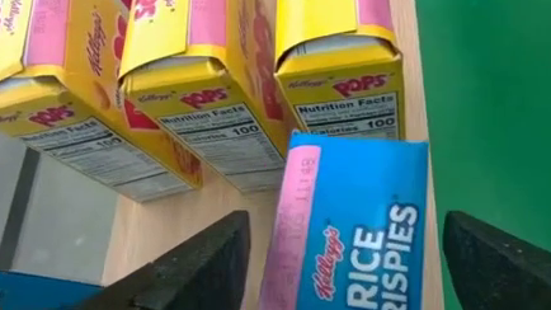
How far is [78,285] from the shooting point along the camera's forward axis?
166mm

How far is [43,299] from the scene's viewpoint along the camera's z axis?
0.15 m

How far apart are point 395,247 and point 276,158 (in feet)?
0.36

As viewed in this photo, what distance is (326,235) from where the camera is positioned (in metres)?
0.10

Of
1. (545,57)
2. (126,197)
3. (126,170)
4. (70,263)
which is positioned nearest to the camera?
(126,170)

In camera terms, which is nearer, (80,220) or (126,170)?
(126,170)

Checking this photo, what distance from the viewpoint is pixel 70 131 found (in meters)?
0.18

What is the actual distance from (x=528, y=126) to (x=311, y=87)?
0.32 m

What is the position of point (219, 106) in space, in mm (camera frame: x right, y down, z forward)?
(-20, -18, 154)

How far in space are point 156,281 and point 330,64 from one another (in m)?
0.08

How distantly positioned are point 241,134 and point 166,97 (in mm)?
38

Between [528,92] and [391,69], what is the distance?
324 millimetres

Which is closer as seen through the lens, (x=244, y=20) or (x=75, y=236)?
(x=244, y=20)

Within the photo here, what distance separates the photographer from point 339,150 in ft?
0.36

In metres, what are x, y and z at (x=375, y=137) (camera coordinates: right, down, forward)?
(0.042, -0.007, 0.169)

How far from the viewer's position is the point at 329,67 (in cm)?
12.7

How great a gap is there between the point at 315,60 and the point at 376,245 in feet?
0.20

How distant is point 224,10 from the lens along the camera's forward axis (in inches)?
5.74

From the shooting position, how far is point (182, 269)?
0.07m

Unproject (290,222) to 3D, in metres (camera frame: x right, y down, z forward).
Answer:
(0.004, 0.017, 0.105)

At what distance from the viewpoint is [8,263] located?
1.47 metres

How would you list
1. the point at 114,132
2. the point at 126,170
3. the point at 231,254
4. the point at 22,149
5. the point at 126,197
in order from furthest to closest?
the point at 22,149 → the point at 126,197 → the point at 126,170 → the point at 114,132 → the point at 231,254

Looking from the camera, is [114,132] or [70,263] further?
[70,263]
